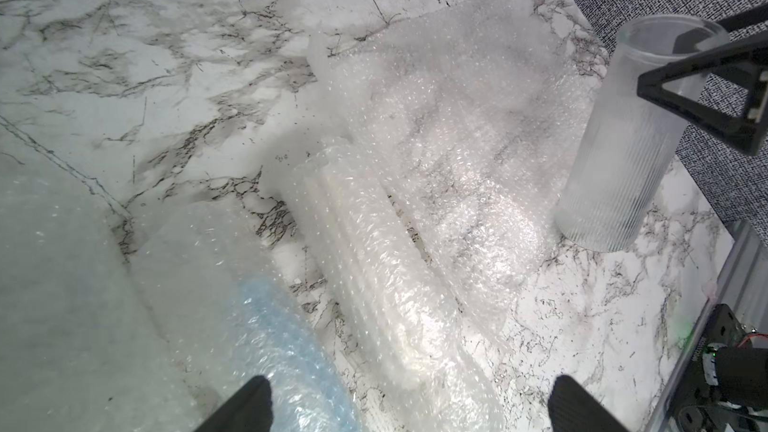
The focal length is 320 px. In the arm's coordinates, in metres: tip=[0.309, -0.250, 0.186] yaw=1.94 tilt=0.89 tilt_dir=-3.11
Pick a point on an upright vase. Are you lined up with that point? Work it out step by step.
Upright vase: at (615, 142)
Spot straight below the gripper: (329, 361)
Offset right in the image ≈ 0.196 m
Offset up in the image ≈ 0.150 m
Image right, in the arm's axes = (cos(yaw), sin(yaw)) = (cos(1.94), sin(1.94)) = (-0.361, 0.933)
Image up, in the arm's axes = (-sin(yaw), cos(yaw)) = (-0.933, -0.361)
Move = offset right × image right + offset up × image up = 0.196 × (-0.361, 0.933) + 0.150 × (-0.933, -0.361) = (-0.211, 0.129) m
Goal = tip + move = (0.309, -0.250) + (-0.211, 0.129) = (0.098, -0.121) m
Distance to move = √((-0.211)² + 0.129²) = 0.247 m
Lined up (within 0.02 m)? 0.247 ≥ 0.02, so no
